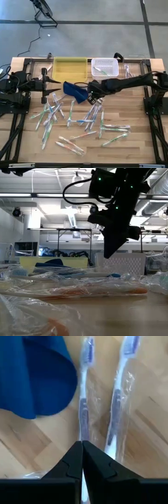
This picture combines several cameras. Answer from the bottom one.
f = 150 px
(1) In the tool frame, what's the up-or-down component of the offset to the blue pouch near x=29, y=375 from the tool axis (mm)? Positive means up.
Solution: 43
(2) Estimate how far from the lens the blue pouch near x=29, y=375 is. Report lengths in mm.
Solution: 165
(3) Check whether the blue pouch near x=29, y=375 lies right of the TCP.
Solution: no
